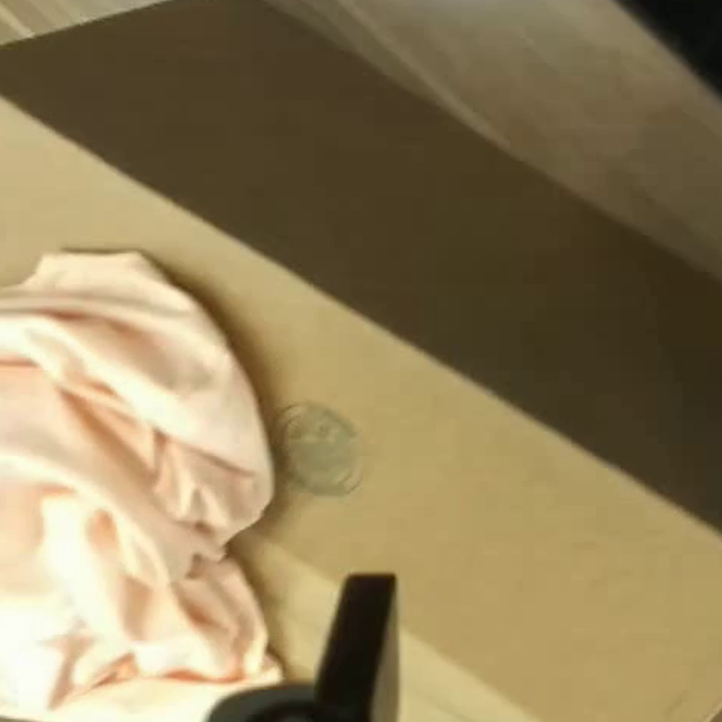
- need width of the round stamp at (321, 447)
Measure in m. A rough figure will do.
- approx. 0.04m
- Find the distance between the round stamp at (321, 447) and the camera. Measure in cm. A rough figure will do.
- approx. 55cm
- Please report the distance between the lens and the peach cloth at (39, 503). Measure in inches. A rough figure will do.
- approx. 21in
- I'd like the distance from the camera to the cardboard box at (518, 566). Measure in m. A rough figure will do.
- approx. 0.55m
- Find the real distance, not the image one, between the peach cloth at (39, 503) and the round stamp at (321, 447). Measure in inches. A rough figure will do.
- approx. 5in
